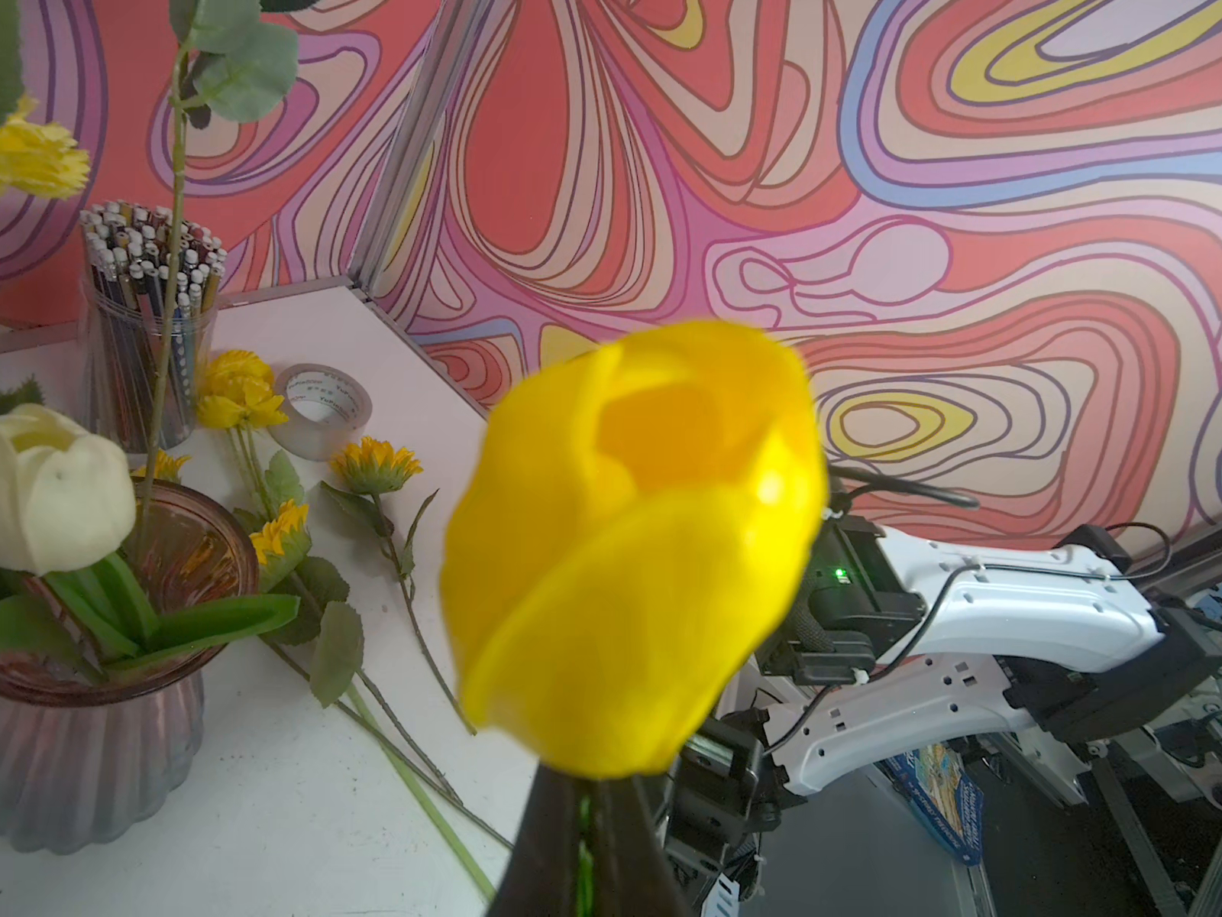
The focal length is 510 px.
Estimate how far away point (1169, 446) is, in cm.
54.0
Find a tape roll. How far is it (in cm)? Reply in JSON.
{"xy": [328, 403], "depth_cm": 60.8}
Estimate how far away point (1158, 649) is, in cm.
33.0
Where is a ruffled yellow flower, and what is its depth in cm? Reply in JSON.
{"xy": [373, 469], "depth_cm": 53.3}
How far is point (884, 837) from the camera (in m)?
0.697
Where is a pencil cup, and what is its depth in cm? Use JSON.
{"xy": [119, 332], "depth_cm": 38.6}
